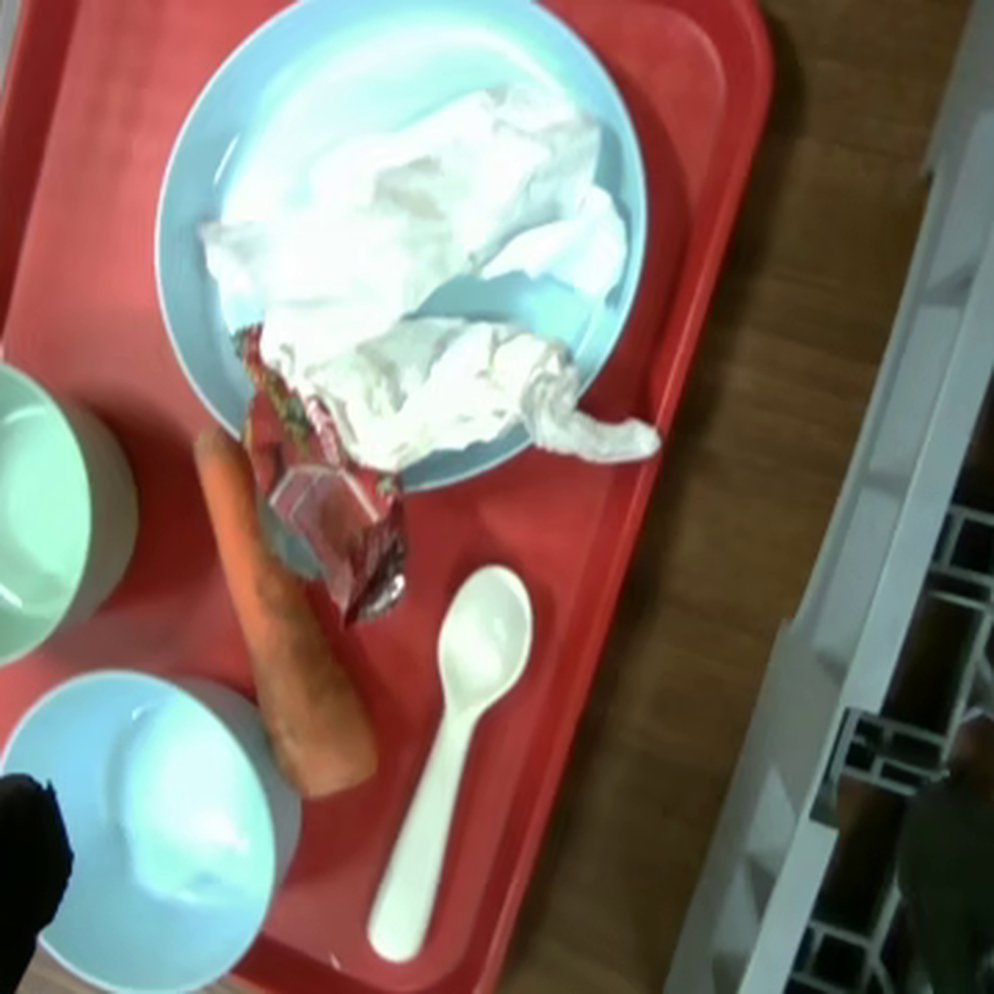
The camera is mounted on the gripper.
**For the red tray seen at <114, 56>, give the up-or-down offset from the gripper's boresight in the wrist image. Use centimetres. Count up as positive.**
8.4

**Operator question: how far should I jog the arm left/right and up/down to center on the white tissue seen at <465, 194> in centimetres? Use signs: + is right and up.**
(-0.5, 3.9)

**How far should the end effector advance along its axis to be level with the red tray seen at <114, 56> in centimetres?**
33.9

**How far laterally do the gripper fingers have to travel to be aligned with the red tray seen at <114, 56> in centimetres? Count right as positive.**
-15.3

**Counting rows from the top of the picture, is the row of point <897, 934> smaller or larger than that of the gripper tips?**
Larger

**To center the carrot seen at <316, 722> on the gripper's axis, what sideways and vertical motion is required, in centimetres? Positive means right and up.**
(-5.7, -13.1)

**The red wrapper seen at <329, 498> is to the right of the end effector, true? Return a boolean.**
False

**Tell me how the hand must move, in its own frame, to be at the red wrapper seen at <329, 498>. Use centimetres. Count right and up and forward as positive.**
(-5.2, -6.0, 21.2)

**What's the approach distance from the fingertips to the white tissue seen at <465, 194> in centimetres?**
23.5

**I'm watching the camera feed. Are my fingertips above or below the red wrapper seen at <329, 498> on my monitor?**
Below

